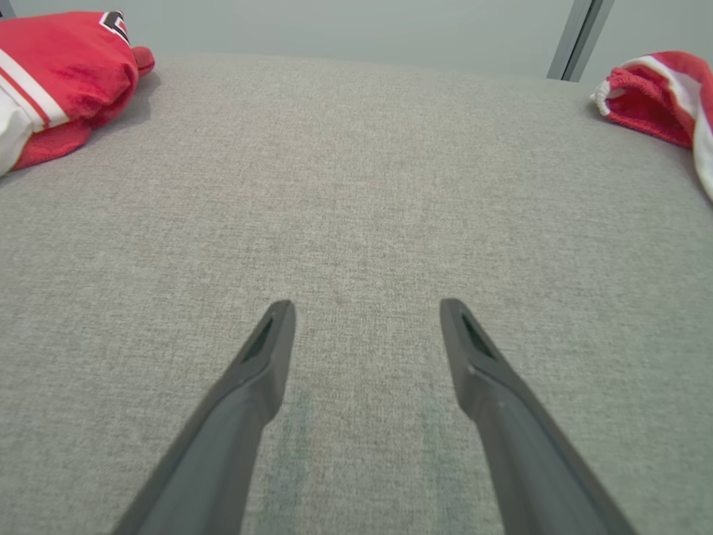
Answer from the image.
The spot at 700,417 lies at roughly 12.6 cm from the camera.
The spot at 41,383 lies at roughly 13.3 cm from the camera.
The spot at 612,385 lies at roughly 13.3 cm from the camera.
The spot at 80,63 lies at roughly 22.8 cm from the camera.
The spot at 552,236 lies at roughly 18.2 cm from the camera.
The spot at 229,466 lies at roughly 6.5 cm from the camera.
